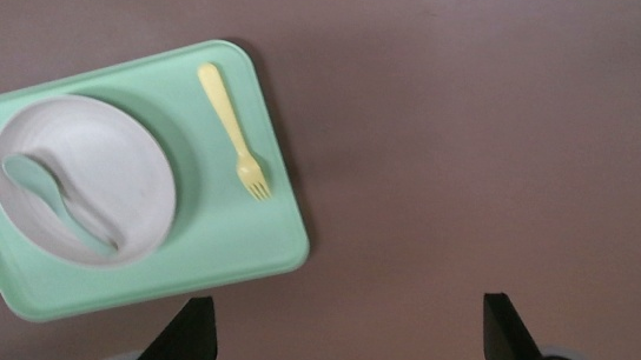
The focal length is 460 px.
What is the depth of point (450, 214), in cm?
50.6
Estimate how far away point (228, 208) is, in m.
0.51
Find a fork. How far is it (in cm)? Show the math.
Position in the image: (250, 173)
Endpoints: (202, 64), (261, 199)
Span in pixels = sqrt((261 - 202)**2 + (199 - 64)**2) = 147 px
Actual span ~ 15.6 cm
Distance = focal length * actual span / span in pixels = 460 * 15.6 / 147 = 48.8 cm
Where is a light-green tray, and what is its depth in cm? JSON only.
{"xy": [229, 238], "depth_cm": 51.9}
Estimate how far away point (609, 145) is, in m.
0.48
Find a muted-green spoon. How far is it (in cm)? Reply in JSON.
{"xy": [30, 174], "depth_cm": 48.2}
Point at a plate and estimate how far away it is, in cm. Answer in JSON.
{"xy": [111, 167], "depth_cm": 49.7}
